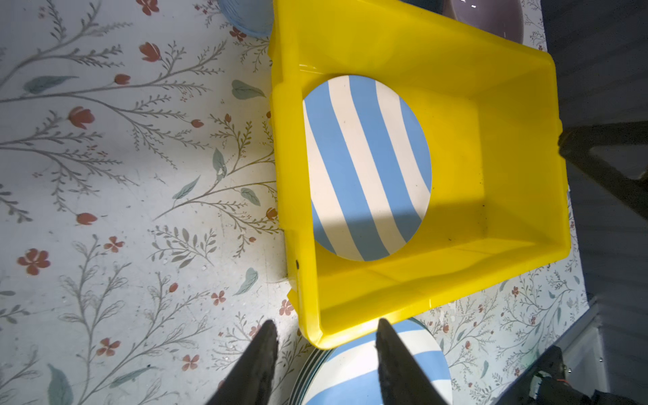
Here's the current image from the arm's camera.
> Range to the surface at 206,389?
207 mm
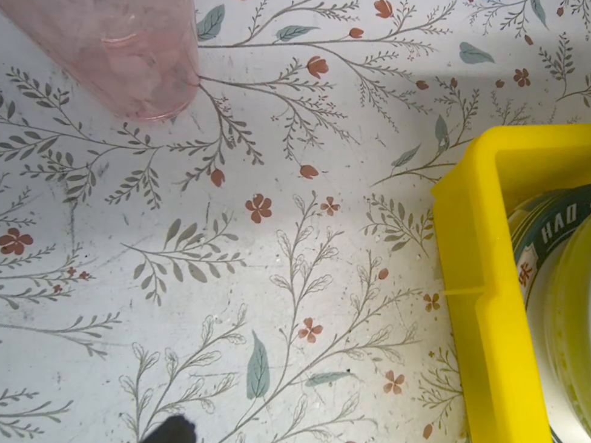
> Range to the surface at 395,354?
261 mm
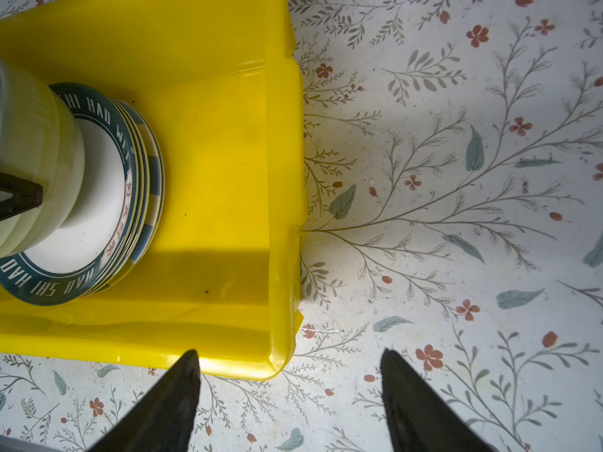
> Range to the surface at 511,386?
197 mm
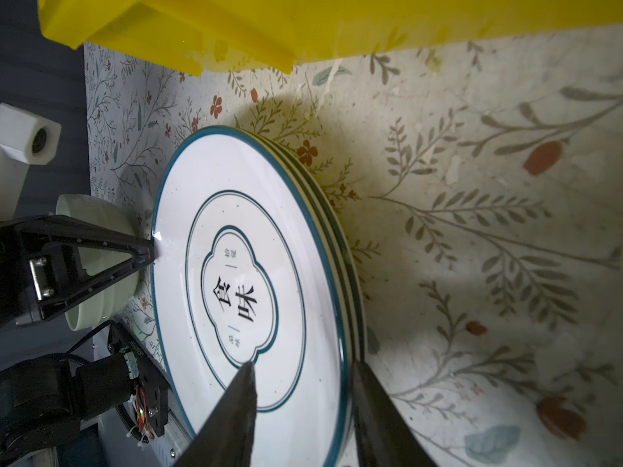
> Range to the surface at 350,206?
134 mm
